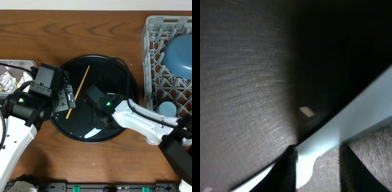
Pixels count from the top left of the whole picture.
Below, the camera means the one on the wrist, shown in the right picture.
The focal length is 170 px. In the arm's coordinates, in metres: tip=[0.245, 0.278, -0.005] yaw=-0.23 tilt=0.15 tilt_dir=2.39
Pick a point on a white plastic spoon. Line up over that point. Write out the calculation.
White plastic spoon: pixel (384, 101)
Where the gripper would land: (319, 152)
Error right in the picture ~ 0.033 m
Error up in the picture ~ 0.032 m
Picture right, in the arm's axes = (cos(yaw), sin(yaw)) = (cos(-0.23), sin(-0.23)) = (0.974, -0.228)
Picture up, in the arm's axes = (-sin(yaw), cos(yaw)) = (0.228, 0.974)
Move = error right * picture right + error up * picture up = 0.033 * (0.974, -0.228) + 0.032 * (0.228, 0.974) = (0.039, 0.024) m
New position = tip + move = (0.245, 0.278) + (0.039, 0.024) = (0.284, 0.302) m
Length of the move = sqrt(0.039**2 + 0.024**2) = 0.046 m
Lined up already (within 0.02 m)? 0.046 >= 0.02, so no
